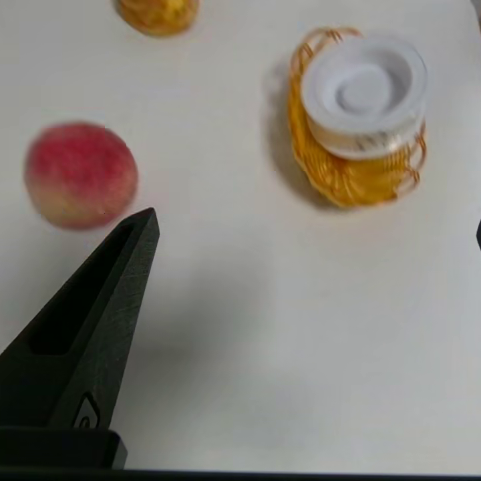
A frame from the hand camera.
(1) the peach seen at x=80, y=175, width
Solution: 7.3 cm
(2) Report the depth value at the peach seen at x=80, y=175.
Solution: 27.9 cm
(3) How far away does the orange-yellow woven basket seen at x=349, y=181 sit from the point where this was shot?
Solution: 35.5 cm
